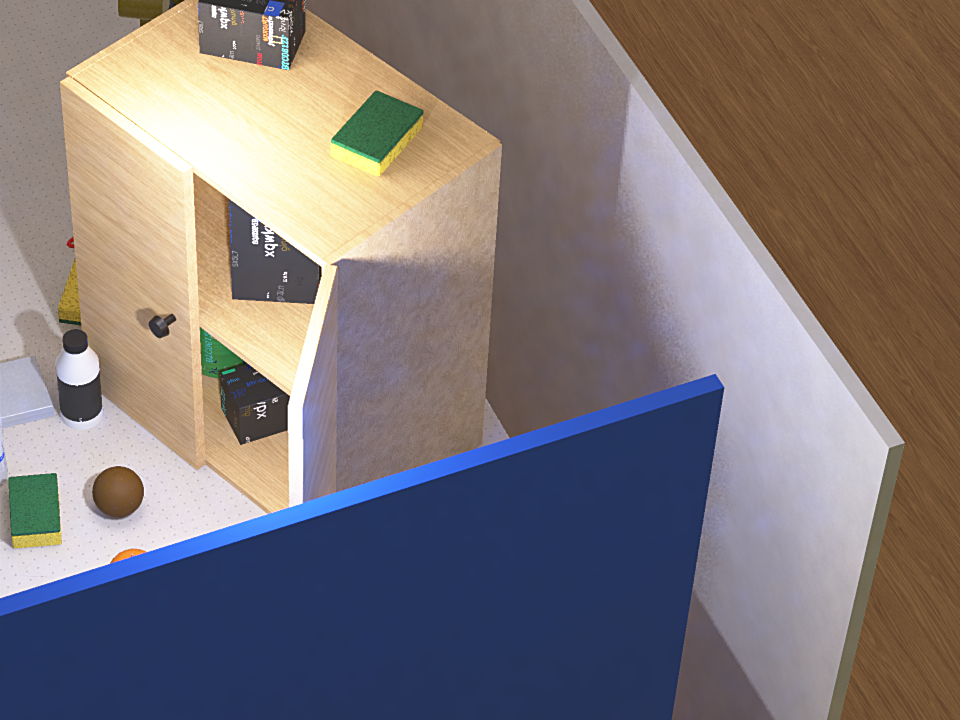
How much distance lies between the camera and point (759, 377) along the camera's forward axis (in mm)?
3351

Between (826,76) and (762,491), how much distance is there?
1.748m

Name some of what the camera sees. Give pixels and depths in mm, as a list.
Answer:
- ball [118, 491]: 3367 mm
- bottle [78, 382]: 3437 mm

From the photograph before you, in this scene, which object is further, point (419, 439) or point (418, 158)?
point (419, 439)

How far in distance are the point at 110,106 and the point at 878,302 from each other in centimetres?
185.3

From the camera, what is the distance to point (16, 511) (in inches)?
132.73

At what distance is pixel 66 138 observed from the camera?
3244mm

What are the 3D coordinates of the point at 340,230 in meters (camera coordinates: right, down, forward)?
(-0.150, -0.139, 3.041)

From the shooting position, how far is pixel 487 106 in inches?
156.06

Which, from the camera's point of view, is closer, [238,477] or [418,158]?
[418,158]

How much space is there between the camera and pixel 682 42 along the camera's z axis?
507.9cm

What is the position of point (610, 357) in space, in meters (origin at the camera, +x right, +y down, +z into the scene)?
(0.175, -0.003, 3.793)

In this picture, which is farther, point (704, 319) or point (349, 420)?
point (704, 319)

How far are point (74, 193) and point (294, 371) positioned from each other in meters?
0.340

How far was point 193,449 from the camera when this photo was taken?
343.8cm

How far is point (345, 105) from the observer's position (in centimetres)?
317.5

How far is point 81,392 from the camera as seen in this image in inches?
135.88

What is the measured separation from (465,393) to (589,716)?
436 mm
